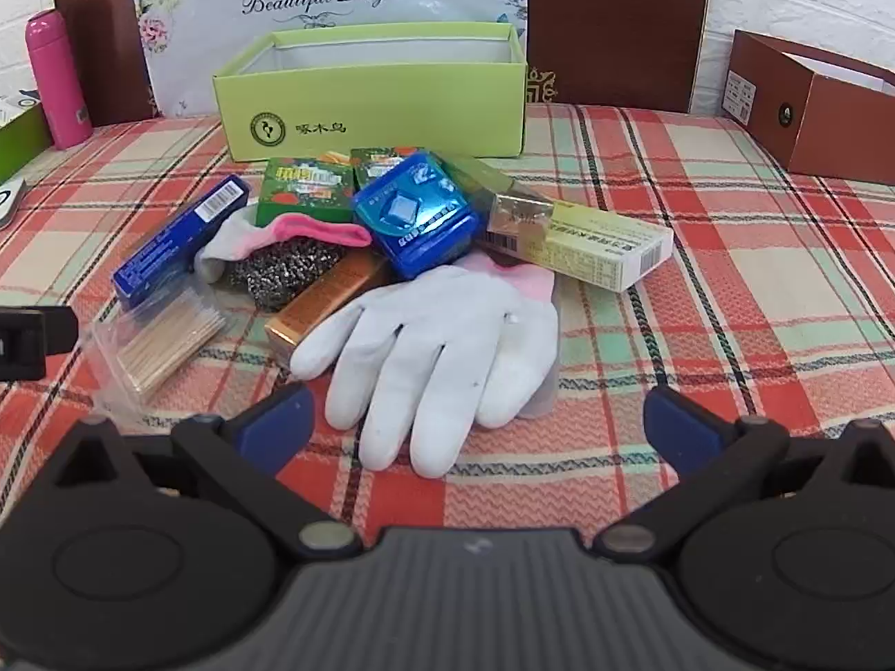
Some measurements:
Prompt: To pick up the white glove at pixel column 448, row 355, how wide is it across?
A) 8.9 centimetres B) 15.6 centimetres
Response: A

